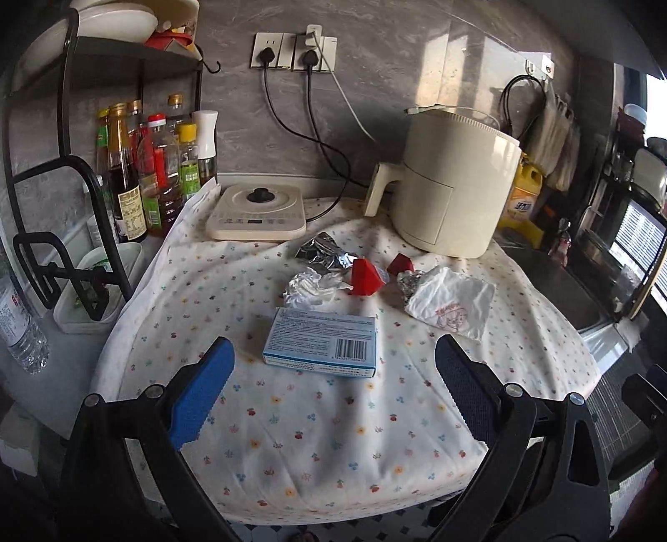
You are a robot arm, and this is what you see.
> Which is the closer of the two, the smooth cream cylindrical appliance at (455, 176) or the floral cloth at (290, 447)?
The floral cloth.
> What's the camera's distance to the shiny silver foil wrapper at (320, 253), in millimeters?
Approx. 371 millimeters.
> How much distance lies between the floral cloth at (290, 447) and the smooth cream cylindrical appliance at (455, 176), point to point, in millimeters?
Approx. 416 millimeters.
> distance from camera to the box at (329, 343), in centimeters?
Approx. 23.3 centimeters.
